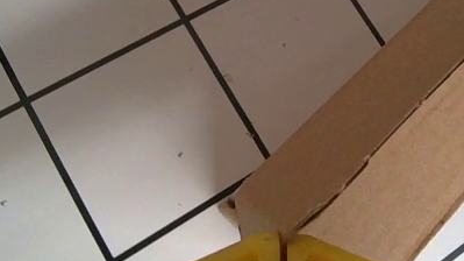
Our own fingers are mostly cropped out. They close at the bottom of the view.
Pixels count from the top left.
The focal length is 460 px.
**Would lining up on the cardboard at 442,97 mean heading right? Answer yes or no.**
yes

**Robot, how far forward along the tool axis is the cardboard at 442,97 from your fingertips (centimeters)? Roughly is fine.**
4

